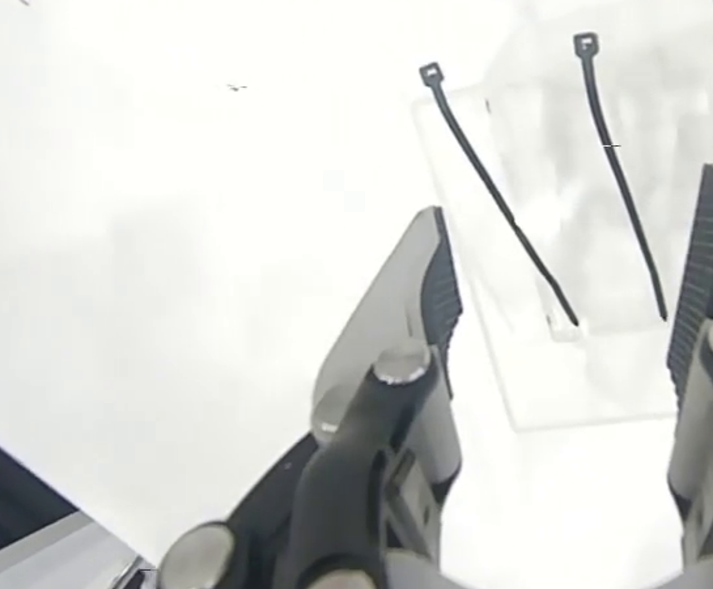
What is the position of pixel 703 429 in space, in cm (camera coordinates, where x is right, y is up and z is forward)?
(4.7, -2.0, 7.3)

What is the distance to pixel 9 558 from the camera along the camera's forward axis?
0.535 meters

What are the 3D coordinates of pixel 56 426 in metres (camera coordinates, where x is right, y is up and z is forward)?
(-0.119, -0.052, 0.326)

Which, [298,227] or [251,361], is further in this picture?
[251,361]

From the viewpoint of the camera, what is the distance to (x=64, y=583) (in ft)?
2.063

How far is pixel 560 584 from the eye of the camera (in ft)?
0.742

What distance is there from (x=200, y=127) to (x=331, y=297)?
0.072m

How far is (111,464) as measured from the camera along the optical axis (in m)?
0.321

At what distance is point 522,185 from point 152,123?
0.430ft

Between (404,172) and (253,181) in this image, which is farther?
(253,181)

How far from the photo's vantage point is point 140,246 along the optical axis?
0.839 ft

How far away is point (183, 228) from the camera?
0.242 m

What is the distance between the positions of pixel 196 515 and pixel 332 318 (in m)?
0.131

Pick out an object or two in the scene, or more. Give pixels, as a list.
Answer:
- clear plastic stand (590,381)

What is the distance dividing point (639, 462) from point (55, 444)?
0.259 m

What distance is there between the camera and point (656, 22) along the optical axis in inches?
5.17

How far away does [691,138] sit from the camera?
139 millimetres

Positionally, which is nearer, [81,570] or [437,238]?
[437,238]
